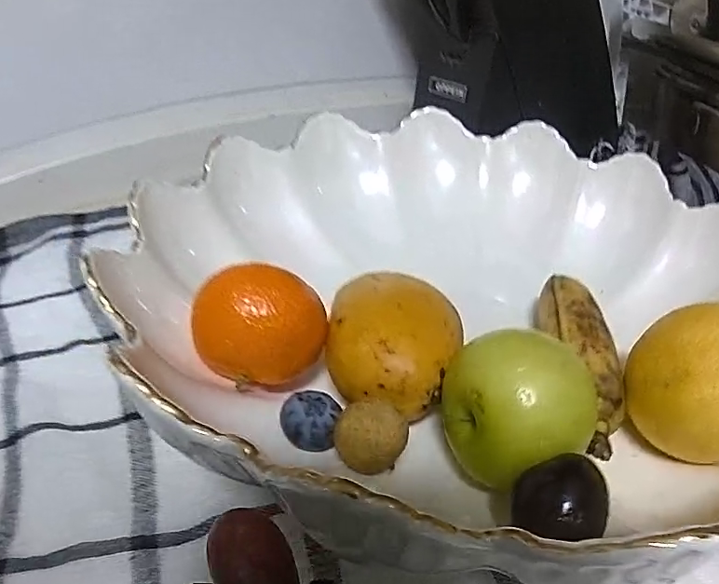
Estimate how far from the lens pixel (x=392, y=81) is.
Around 475 millimetres

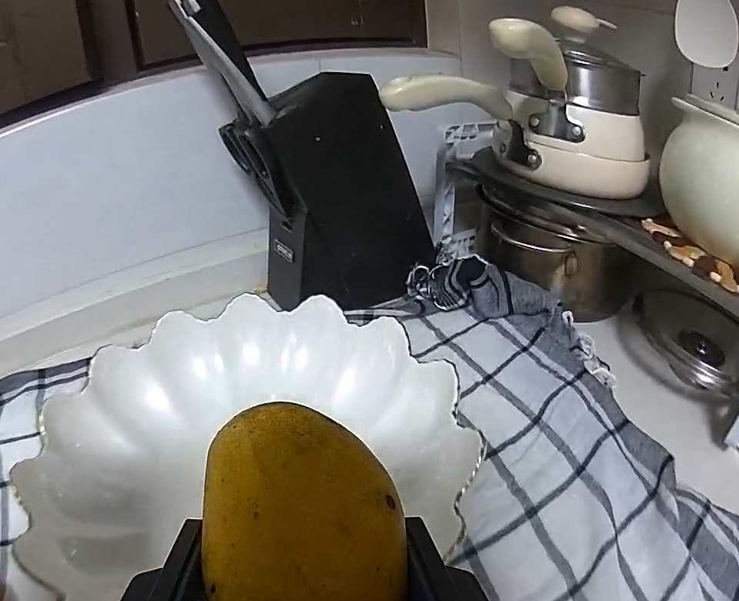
Estimate how far from the lens pixel (x=441, y=595) is.
Around 76 millimetres

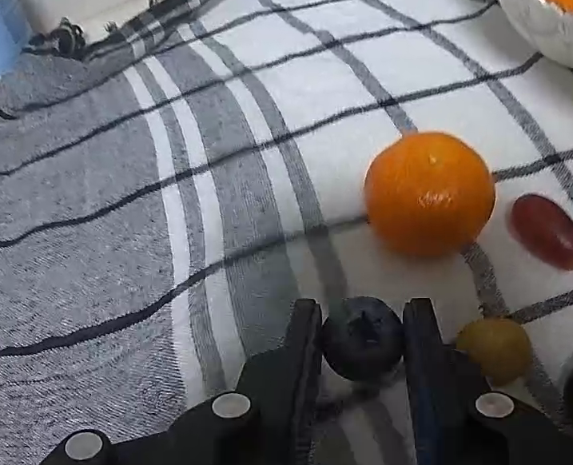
Estimate how far from the lens pixel (x=9, y=387) is.
Around 174 millimetres

